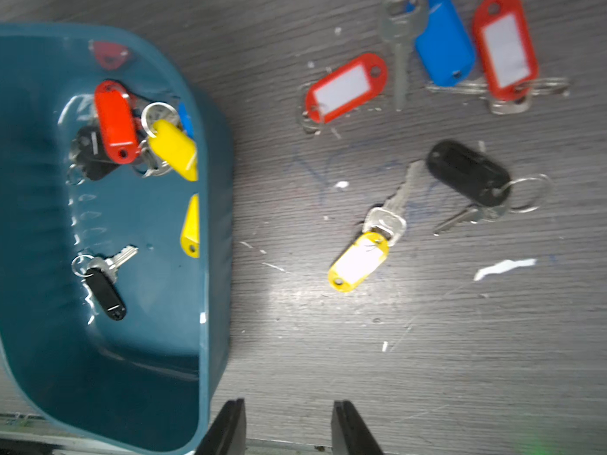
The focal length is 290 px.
Still short of the black-tagged key at (460, 167) after the jaws advance 9.9 inches straight ahead? Yes or no?
No.
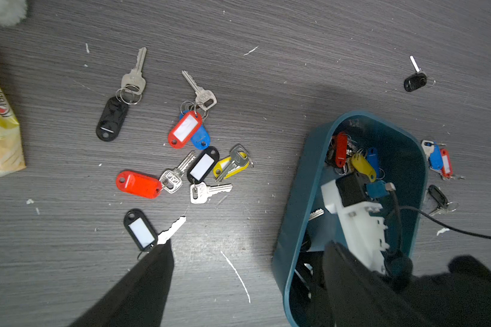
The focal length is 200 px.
Still short of the black tag at (114, 113) after the jaws advance 14 inches straight ahead? Yes or no?
No.
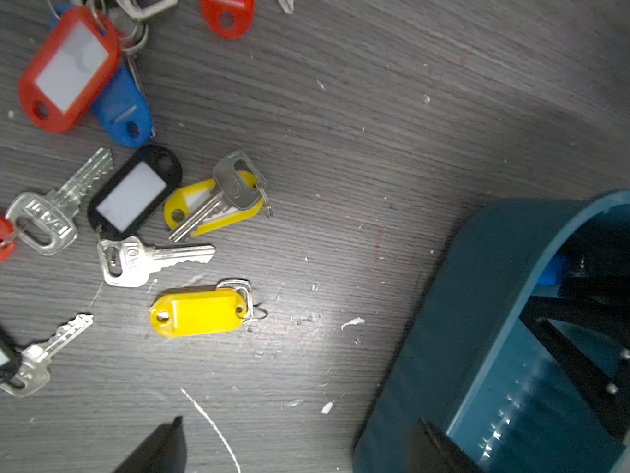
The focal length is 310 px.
Still short of the yellow-tagged key at (216, 310) after the jaws advance 1 inch straight ahead? Yes or no?
Yes.
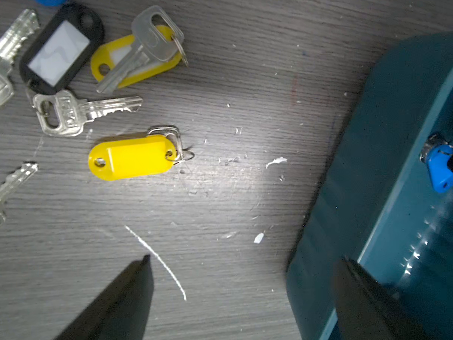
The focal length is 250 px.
Still short of the black-tagged key at (65, 44) after the jaws advance 4 inches straight ahead? Yes or no?
No.
